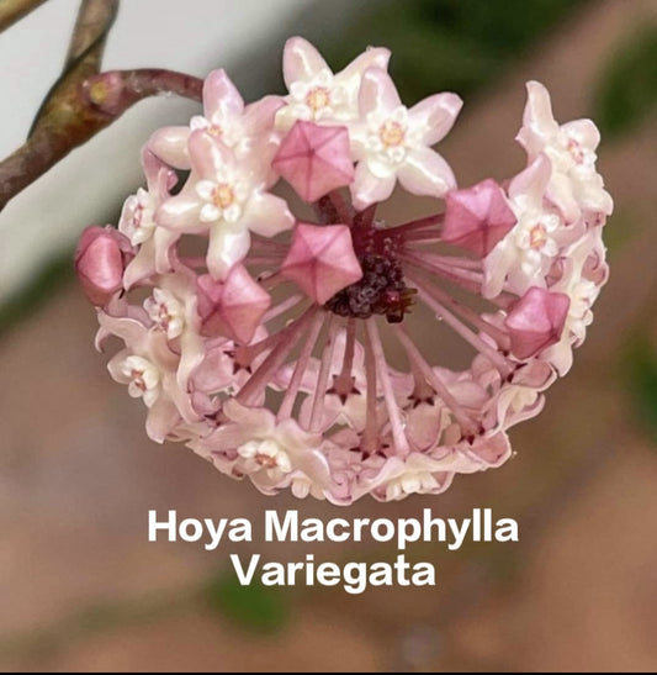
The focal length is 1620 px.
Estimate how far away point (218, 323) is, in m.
0.189
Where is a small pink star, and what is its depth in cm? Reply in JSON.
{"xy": [314, 159], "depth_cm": 18.0}
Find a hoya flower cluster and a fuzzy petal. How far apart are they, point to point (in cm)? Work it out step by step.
Hoya flower cluster: pixel (346, 285), depth ≈ 18.9 cm
Fuzzy petal: pixel (425, 173), depth ≈ 18.7 cm
Difference across the image ≈ 1.6 cm
Depth difference = 18.9 - 18.7 = 0.2 cm
Straight-line distance = √(difference across the image² + depth difference²) = √(1.6² + 0.2²) = 1.6 cm
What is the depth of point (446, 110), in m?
0.189
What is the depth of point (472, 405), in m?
0.215
